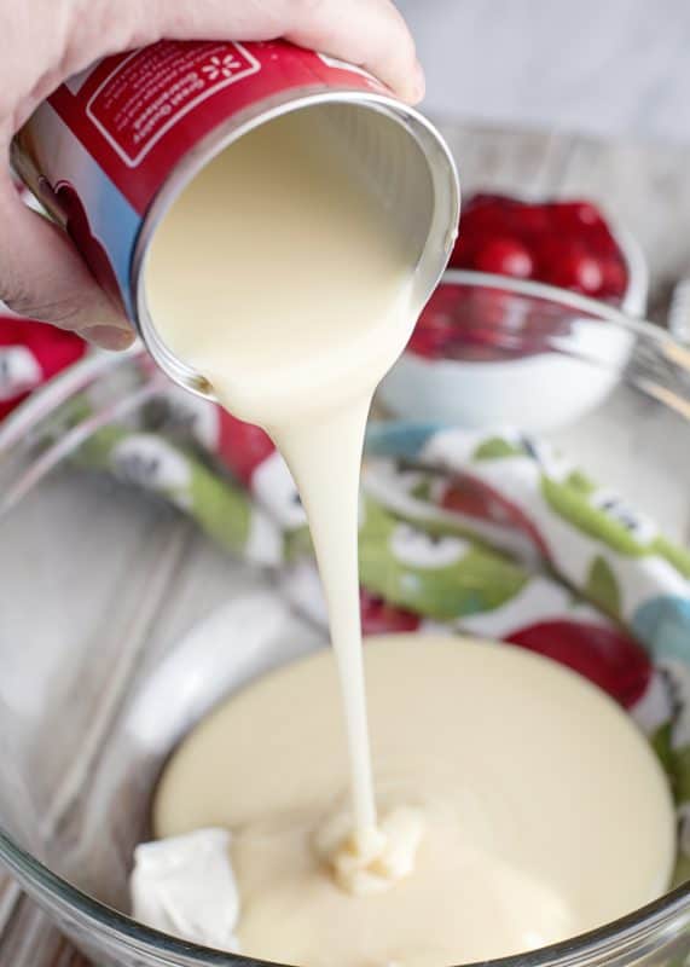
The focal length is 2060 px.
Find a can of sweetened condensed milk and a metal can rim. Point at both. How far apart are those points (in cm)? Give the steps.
Can of sweetened condensed milk: pixel (190, 125), depth: about 43.9 cm
Metal can rim: pixel (242, 129), depth: about 43.5 cm
Difference across the image: about 1.1 cm
Depth difference = 43.9 - 43.5 = 0.4 cm
Straight-line distance = sqrt(difference across the image^2 + depth difference^2) = sqrt(1.1^2 + 0.4^2) = 1.2 cm
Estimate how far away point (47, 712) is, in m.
0.657
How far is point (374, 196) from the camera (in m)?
0.507
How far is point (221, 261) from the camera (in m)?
0.504
